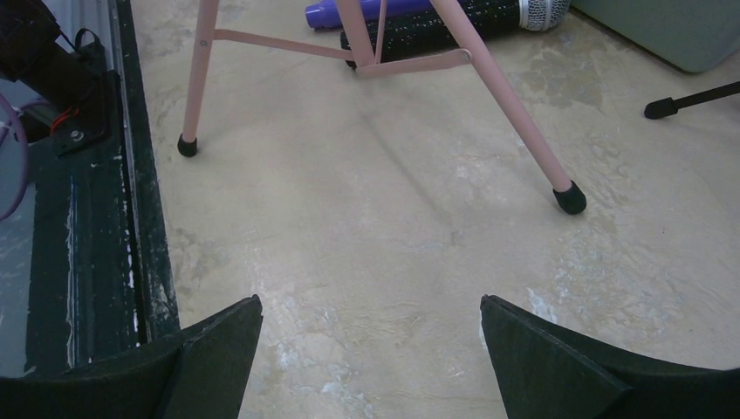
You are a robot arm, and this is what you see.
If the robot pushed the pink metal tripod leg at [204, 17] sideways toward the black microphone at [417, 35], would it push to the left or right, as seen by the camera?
right
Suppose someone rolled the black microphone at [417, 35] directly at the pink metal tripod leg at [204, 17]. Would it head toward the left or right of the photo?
left
